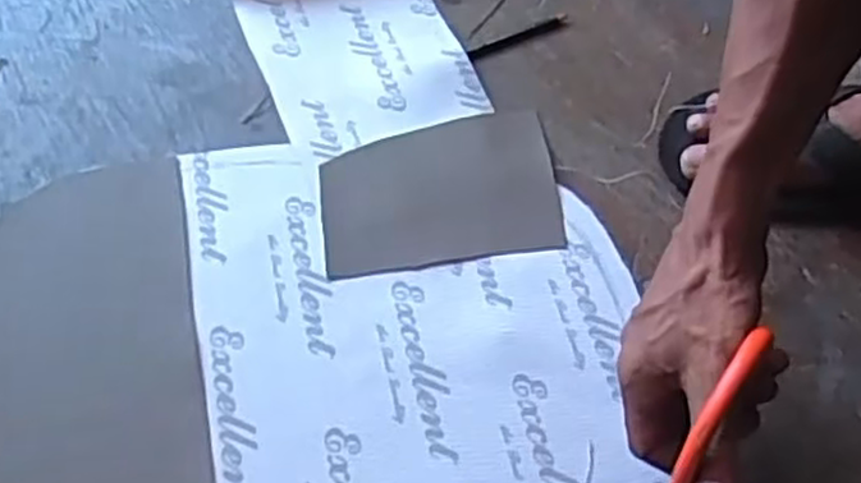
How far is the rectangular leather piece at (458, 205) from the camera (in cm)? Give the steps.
Opposite edges: (321, 211), (556, 177)
True size ≈ 16.2 cm
Apparent size = √((556 − 321)² + (211 − 177)²) = 237 px
Focal length ≈ 900 px
Depth = focal length × true size ÷ apparent size = 900 × 16.2 ÷ 237 = 61.5 cm
